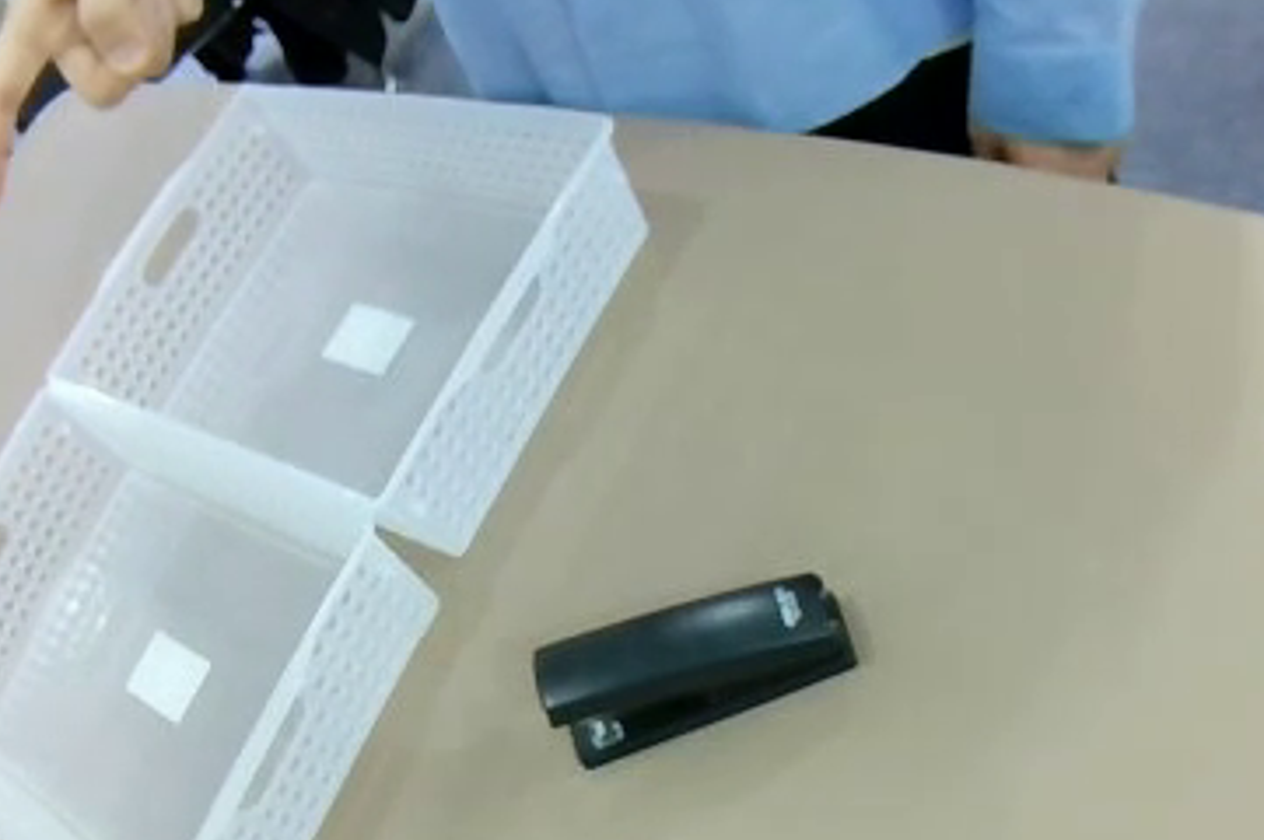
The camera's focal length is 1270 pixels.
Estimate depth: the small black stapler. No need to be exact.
46 cm
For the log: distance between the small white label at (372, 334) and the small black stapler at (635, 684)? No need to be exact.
30 cm
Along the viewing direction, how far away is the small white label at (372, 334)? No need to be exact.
66 cm
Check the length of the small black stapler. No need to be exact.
11 cm
